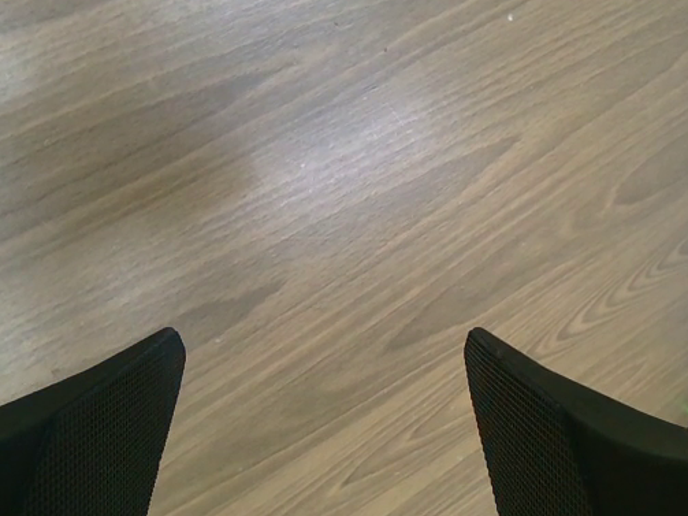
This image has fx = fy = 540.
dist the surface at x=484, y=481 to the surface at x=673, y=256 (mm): 194
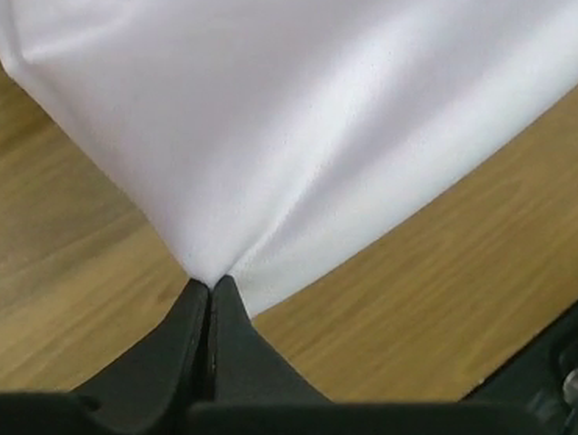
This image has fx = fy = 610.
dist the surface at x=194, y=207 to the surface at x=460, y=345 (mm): 296
